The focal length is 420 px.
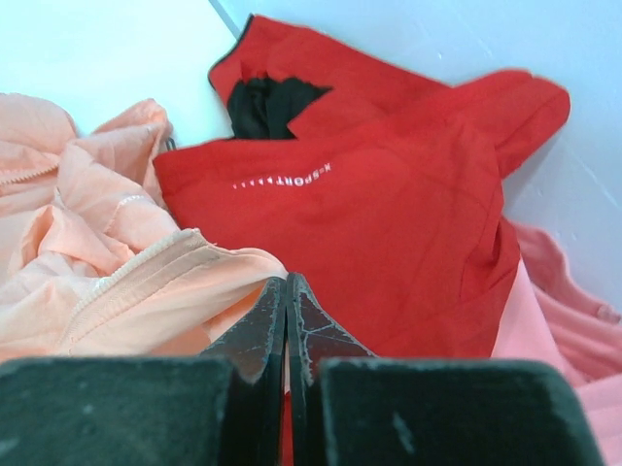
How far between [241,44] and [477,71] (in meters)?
0.320

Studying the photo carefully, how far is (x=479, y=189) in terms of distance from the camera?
33.4 centimetres

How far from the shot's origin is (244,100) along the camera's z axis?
486 mm

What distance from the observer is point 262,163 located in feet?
1.330

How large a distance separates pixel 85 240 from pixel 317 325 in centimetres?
23.0

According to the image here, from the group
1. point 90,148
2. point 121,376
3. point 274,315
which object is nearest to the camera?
point 121,376

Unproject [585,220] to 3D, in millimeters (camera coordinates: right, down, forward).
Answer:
(264, -12, 414)

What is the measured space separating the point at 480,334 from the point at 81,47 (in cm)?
53.5

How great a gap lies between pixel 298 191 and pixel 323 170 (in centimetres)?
3.2

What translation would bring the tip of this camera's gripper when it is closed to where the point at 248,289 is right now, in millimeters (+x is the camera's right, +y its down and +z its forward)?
(-15, 4, 5)

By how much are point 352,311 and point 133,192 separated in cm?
19.4

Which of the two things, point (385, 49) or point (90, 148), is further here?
point (385, 49)

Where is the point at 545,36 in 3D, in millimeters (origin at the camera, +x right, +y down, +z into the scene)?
(207, -174, 379)

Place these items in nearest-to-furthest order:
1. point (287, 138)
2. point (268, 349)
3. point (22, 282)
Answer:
point (268, 349), point (22, 282), point (287, 138)

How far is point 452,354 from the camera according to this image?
29.1cm

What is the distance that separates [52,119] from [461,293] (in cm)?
40.6

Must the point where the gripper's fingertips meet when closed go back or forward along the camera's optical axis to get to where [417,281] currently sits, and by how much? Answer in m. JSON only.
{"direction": "forward", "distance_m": 0.160}

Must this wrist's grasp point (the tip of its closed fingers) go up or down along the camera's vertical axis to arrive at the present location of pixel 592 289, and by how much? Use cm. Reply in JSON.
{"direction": "down", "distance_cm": 4.0}

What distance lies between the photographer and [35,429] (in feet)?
0.098

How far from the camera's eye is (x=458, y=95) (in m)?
0.393

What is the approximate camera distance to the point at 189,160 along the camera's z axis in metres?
0.406

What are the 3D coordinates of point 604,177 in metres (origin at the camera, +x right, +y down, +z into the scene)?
(0.264, -0.051, 0.390)

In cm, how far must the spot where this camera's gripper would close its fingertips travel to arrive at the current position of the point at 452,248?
19.7

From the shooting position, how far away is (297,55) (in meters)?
0.522

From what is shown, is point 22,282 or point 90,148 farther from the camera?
point 90,148

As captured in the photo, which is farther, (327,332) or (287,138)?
(287,138)

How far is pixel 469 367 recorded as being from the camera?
0.034 metres
